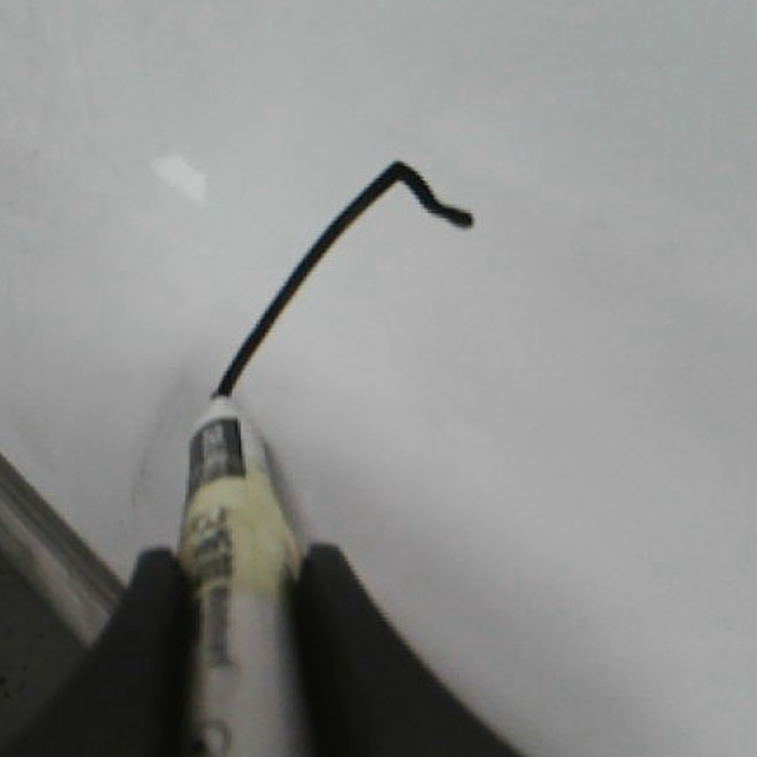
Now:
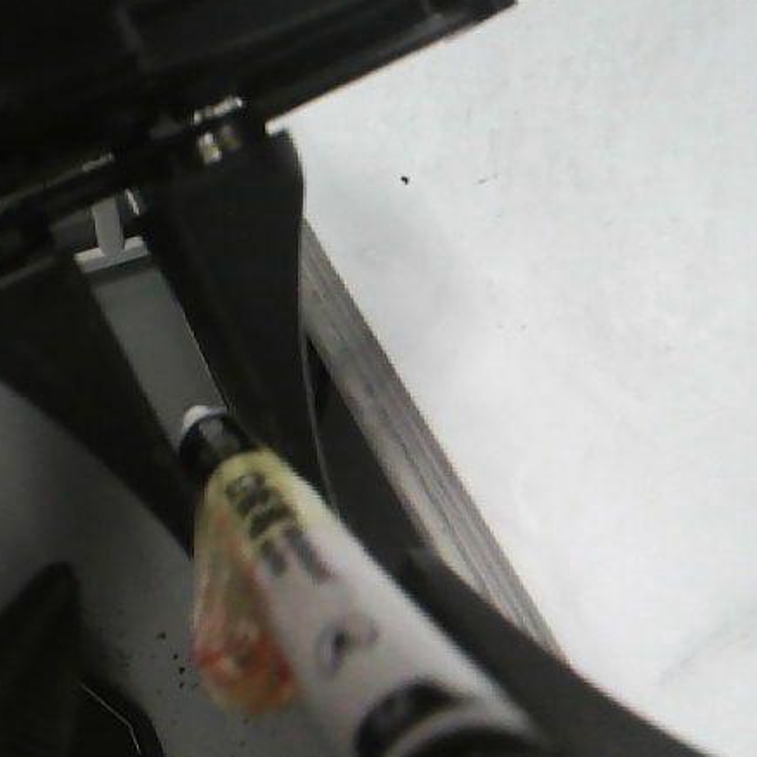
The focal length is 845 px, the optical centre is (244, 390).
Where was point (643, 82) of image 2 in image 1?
out of view
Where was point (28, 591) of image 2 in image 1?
on the gripper
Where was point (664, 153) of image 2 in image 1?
out of view
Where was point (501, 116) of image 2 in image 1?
out of view
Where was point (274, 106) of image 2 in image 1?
moved
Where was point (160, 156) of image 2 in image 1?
moved
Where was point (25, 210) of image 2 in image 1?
moved
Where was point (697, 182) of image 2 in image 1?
out of view
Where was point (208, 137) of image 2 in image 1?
moved
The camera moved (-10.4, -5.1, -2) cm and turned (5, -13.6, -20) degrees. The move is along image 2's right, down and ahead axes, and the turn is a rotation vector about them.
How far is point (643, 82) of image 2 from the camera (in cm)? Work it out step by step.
In image 1: out of view, so can't triangulate
Depth: about 25.4 cm
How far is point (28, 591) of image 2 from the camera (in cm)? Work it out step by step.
In image 1: it moves with the camera, so can't triangulate
Depth: about 9.9 cm
